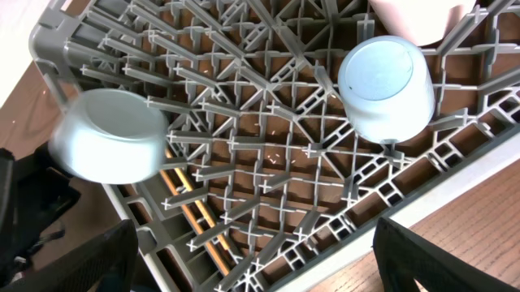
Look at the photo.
(1) What two moves in the plane normal to the approach direction would put the TCP in line with the pale pink cup @ (421, 20)? Roughly is fine. Reply in plain English.
Solution: 13 cm right and 7 cm up.
(2) If we only count the gripper's forward direction, how far is the pale pink cup @ (421, 20) from the fingertips? Roughly is fine. Reply in plain English.
Solution: Roughly 17 cm ahead of the tips.
